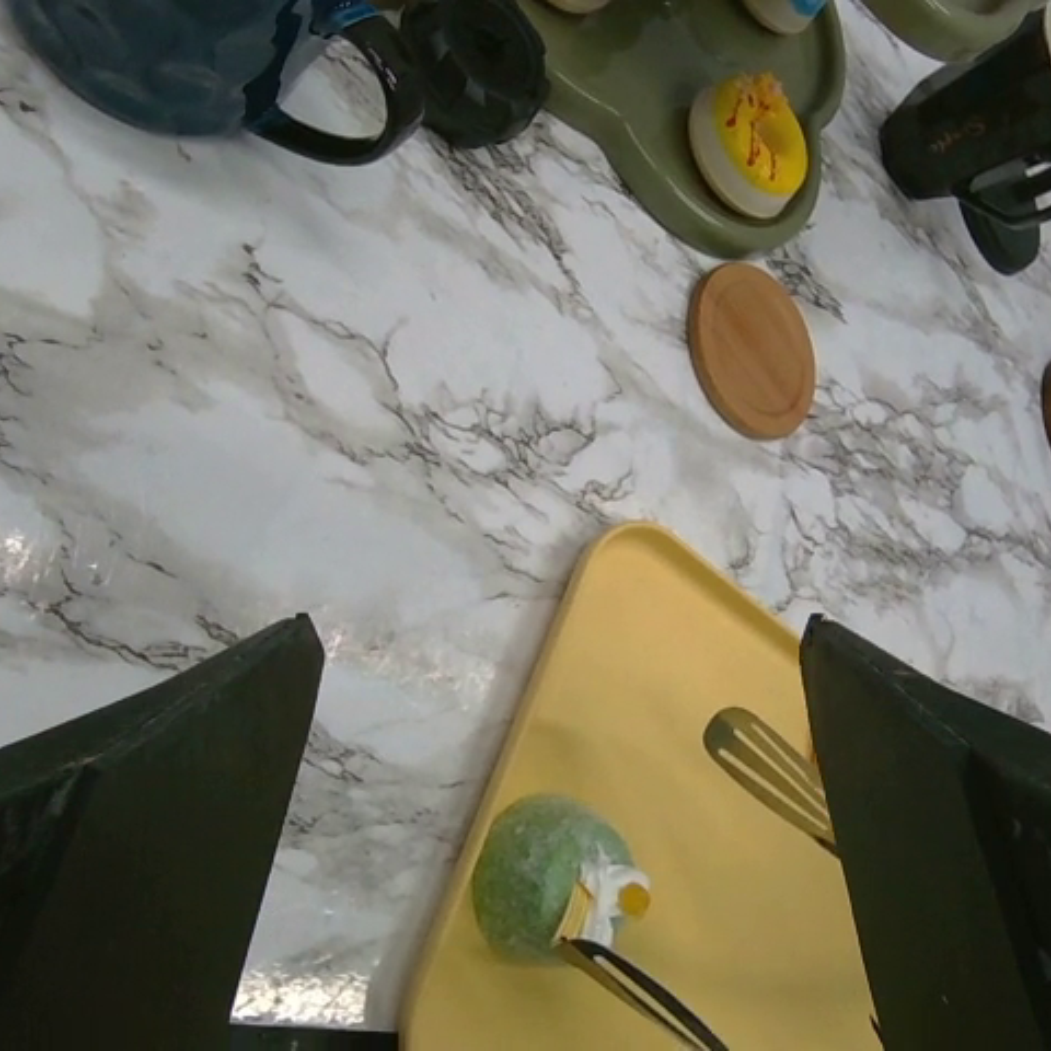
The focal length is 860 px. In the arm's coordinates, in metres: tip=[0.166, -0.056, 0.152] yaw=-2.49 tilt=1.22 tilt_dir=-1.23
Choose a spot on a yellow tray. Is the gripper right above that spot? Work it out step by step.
Yellow tray: pixel (660, 644)
Where the gripper would land: (267, 683)
Error right in the picture ≈ 0.160 m
Error up in the picture ≈ 0.023 m
Picture right, in the arm's axes = (cos(yaw), sin(yaw)) = (cos(-2.49), sin(-2.49)) = (-0.795, -0.606)
Picture up, in the arm's axes = (-sin(yaw), cos(yaw)) = (0.606, -0.795)
Move = error right × picture right + error up × picture up = 0.160 × (-0.795, -0.606) + 0.023 × (0.606, -0.795) = (-0.113, -0.115) m
New position = tip + move = (0.166, -0.056) + (-0.113, -0.115) = (0.053, -0.171) m
Distance to move = √((-0.113)² + (-0.115)²) = 0.161 m
Lined up (within 0.02 m)? 0.161 ≥ 0.02, so no
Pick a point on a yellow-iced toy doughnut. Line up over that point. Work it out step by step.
Yellow-iced toy doughnut: pixel (747, 136)
Where the gripper would land: (267, 683)
Error right in the picture ≈ 0.188 m
Error up in the picture ≈ 0.261 m
Picture right, in the arm's axes = (cos(yaw), sin(yaw)) = (cos(-2.49), sin(-2.49)) = (-0.795, -0.606)
Picture up, in the arm's axes = (-sin(yaw), cos(yaw)) = (0.606, -0.795)
Move = error right × picture right + error up × picture up = 0.188 × (-0.795, -0.606) + 0.261 × (0.606, -0.795) = (0.009, -0.321) m
New position = tip + move = (0.166, -0.056) + (0.009, -0.321) = (0.175, -0.377) m
Distance to move = √(0.009² + (-0.321)²) = 0.321 m
Lined up before the move (within 0.02 m)? 0.321 ≥ 0.02, so no
